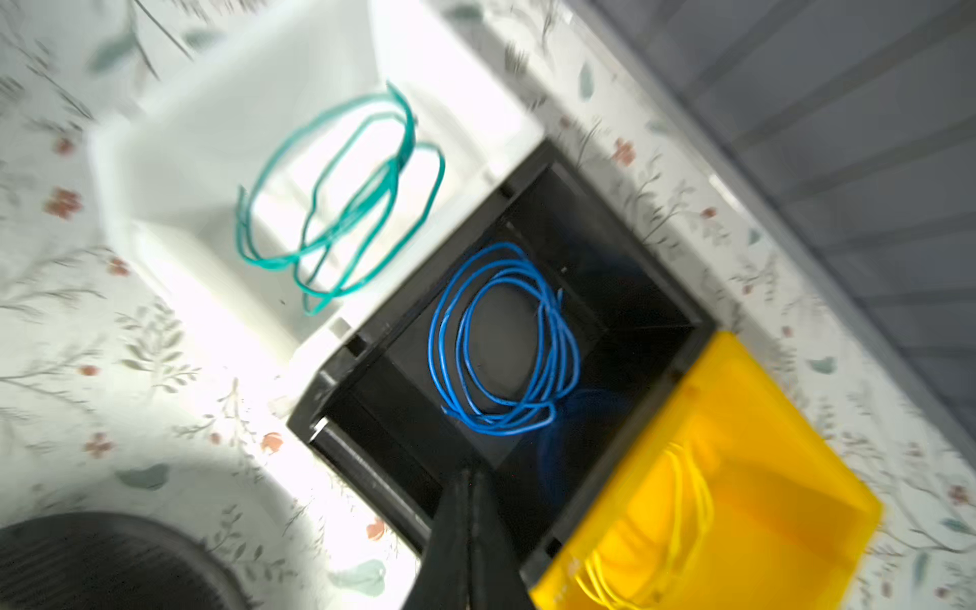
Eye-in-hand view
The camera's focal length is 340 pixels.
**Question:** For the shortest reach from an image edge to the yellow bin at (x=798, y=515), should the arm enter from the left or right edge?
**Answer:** right

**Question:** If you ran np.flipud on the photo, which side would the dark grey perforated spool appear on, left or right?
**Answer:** left

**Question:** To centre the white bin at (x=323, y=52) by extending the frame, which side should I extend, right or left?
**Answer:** left

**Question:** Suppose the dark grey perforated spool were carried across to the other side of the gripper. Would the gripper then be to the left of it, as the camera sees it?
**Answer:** yes

